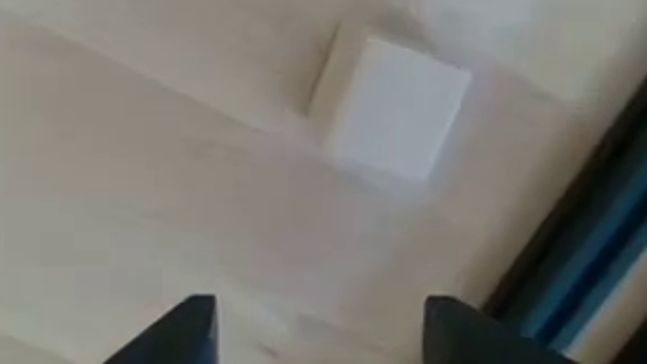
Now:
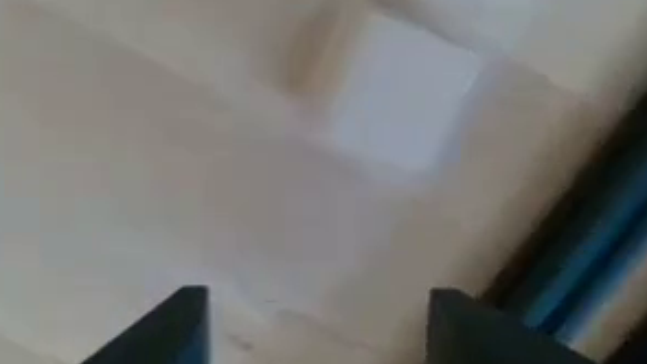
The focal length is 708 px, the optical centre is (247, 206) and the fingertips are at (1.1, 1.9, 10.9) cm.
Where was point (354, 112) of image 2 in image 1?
[356, 131]
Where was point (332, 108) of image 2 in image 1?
[336, 127]
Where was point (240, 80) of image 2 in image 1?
[250, 103]
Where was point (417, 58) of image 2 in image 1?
[414, 77]
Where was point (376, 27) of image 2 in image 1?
[374, 50]
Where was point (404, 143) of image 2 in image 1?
[405, 157]
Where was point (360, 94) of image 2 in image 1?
[361, 113]
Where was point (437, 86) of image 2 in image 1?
[434, 103]
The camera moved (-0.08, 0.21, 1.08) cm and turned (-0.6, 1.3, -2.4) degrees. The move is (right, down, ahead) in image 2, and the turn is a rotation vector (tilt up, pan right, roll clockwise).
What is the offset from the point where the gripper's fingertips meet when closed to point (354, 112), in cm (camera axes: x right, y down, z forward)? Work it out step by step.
In image 1: (356, 131)
Lens distortion: small, but the shift is too small to rely on once the turn is undone
Estimated depth ≈ 16.1 cm
Right of the camera = (x - centre x) × depth / focal length = (354 - 247) × 16.1 / 708 = 2.4 cm
Down from the camera = (y - centre y) × depth / focal length = (112 - 206) × 16.1 / 708 = -2.1 cm
Offset = (right, down, depth) - fingertips = (2.4, -2.1, 16.1) - (1.1, 1.9, 10.9) = (1.3, -4.0, 5.2) cm
Would closing now pinch that exact spot? no
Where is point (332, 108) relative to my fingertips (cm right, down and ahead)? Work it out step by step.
In image 1: (336, 127)
Lens distortion: small
With the camera's turn undone = (336, 127) rotated by (0.6, -1.3, 2.4) degrees = (323, 123)
Shift in y = 123 - 108 = 15 px
Pixels from centre = 123 - 206 = -83 px
Depth = (focal length × move down - pixels from centre × move ahead) / shift = (708 × 0.21 - (-83) × 1.08) / 15 = (148.68 - (-89.64)) / 15 = 238.32 / 15 = 15.9 cm
Right of the camera = (x - centre x) × depth / focal length = (332 - 247) × 15.9 / 708 = 1.9 cm
Down from the camera = (y - centre y) × depth / focal length = (108 - 206) × 15.9 / 708 = -2.2 cm
Offset = (right, down, depth) - fingertips = (1.9, -2.2, 15.9) - (1.1, 1.9, 10.9) = (0.8, -4.1, 5.0) cm
Would closing now pinch that exact spot? no
